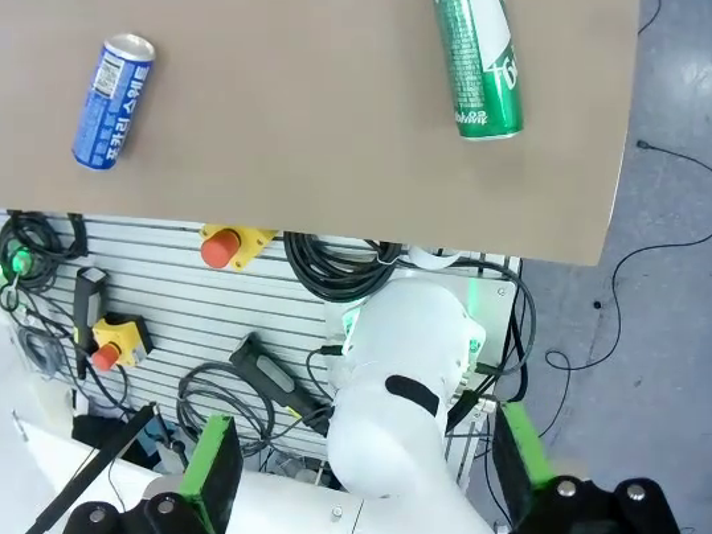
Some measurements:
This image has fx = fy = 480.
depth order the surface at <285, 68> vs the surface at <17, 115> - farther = the surface at <17, 115>
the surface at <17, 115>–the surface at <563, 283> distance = 1.406 m
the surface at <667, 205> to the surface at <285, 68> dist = 1.232 m
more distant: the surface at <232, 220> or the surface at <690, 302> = the surface at <690, 302>
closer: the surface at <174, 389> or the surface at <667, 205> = the surface at <174, 389>
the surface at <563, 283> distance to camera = 1.368 m
